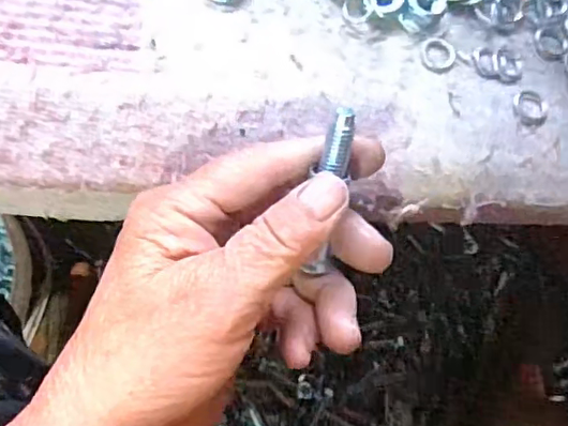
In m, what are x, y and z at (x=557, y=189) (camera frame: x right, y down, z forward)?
(0.105, -0.010, 0.251)

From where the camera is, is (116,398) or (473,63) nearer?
(116,398)

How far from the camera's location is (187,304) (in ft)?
0.571

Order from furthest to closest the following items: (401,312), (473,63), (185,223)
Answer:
(401,312) > (473,63) > (185,223)

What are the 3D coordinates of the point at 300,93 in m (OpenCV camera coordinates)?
(0.006, -0.047, 0.238)

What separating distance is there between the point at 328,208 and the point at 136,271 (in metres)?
0.061

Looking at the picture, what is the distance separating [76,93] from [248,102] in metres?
0.065

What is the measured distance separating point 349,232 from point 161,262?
0.231 ft

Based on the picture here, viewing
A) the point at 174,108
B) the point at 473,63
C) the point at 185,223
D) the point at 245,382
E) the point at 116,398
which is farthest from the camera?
the point at 245,382

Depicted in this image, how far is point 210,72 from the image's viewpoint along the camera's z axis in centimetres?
23.5

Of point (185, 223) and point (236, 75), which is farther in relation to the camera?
point (236, 75)

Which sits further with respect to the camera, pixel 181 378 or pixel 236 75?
pixel 236 75

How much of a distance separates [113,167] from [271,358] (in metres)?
0.386

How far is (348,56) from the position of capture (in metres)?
0.252

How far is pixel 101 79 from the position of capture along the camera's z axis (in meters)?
0.223

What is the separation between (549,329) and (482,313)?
7.5cm

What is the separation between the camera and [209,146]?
0.753ft

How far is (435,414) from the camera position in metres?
0.674

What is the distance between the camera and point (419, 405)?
66.4 centimetres

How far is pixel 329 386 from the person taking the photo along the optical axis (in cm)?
59.6

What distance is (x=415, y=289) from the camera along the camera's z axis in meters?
0.690

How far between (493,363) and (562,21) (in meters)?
0.505

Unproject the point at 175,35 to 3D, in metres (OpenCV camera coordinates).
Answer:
(-0.044, -0.072, 0.240)
